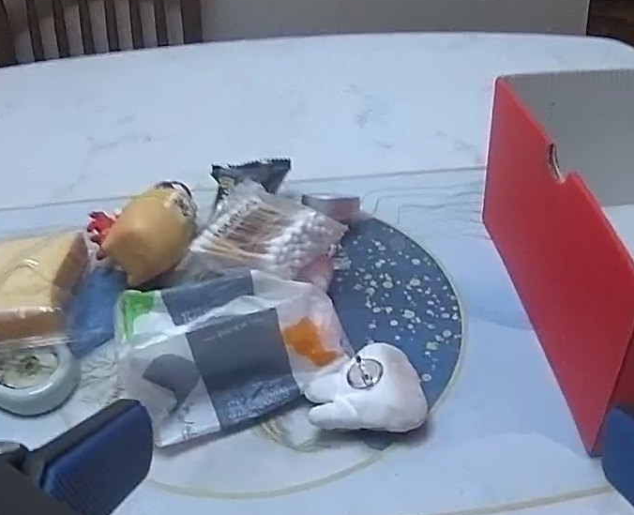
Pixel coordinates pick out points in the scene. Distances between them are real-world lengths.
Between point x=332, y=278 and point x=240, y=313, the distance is 113 mm.
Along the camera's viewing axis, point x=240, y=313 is 342 mm out.
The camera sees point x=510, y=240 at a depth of 426 mm.
